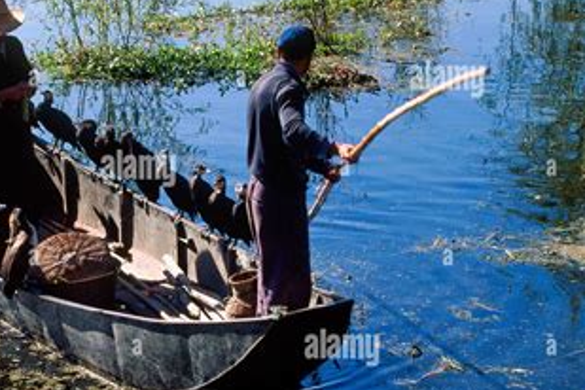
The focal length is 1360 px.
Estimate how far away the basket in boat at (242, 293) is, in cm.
799.6
